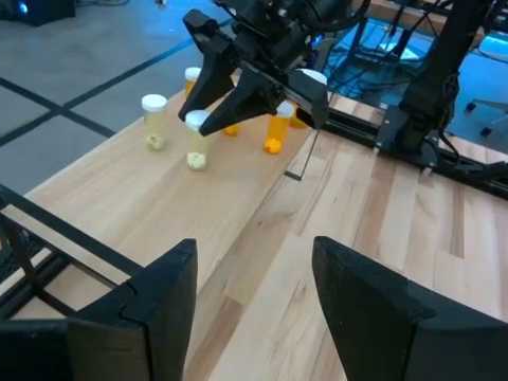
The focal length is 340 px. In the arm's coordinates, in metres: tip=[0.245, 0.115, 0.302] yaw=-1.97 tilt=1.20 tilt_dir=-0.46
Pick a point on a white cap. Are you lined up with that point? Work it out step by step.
White cap: pixel (155, 101)
Where the gripper would land, going straight down: below the picture
Gap right in the picture ≈ -0.072 m
Gap up in the picture ≈ 0.273 m
Picture right, in the arm's axes = (cos(yaw), sin(yaw)) = (cos(-1.97), sin(-1.97)) = (-0.389, -0.921)
Picture up, in the arm's axes = (-sin(yaw), cos(yaw)) = (0.921, -0.389)
Move = gap right × picture right + gap up × picture up = -0.072 × (-0.389, -0.921) + 0.273 × (0.921, -0.389) = (0.279, -0.040) m
New position = tip + move = (0.245, 0.115) + (0.279, -0.040) = (0.524, 0.075) m
Distance to move = √(0.279² + (-0.040)²) = 0.282 m
Lined up (within 0.02 m)? 0.282 ≥ 0.02, so no
